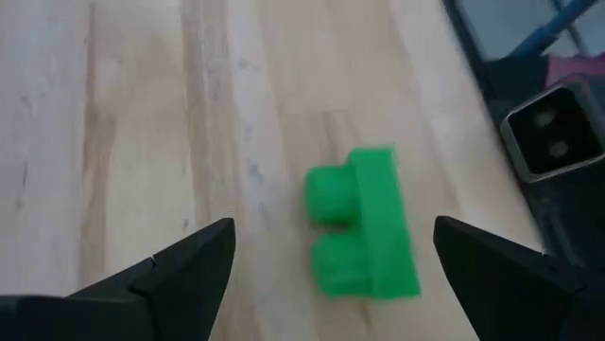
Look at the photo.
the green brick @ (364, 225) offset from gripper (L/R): 1.4 centimetres to the right
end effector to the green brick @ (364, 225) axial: 1.2 centimetres
